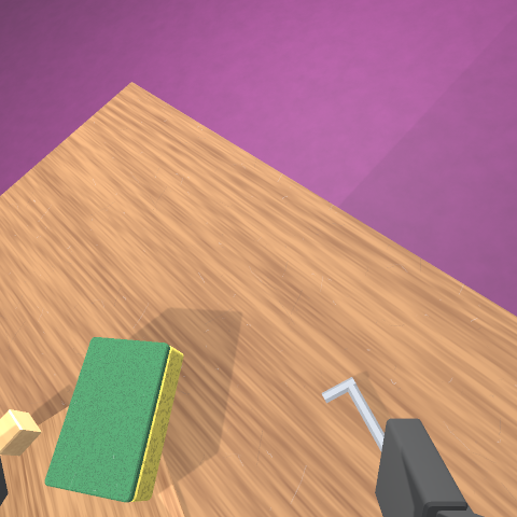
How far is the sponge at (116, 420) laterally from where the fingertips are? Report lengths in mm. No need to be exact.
83 mm to the left
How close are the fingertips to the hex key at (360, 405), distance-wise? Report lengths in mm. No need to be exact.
222 mm
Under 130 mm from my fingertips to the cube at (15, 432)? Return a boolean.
false
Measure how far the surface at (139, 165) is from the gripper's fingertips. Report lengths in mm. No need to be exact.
417 mm
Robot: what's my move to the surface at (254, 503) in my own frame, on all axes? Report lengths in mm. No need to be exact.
14 mm to the right, 179 mm down, 142 mm forward
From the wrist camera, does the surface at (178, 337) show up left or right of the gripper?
left
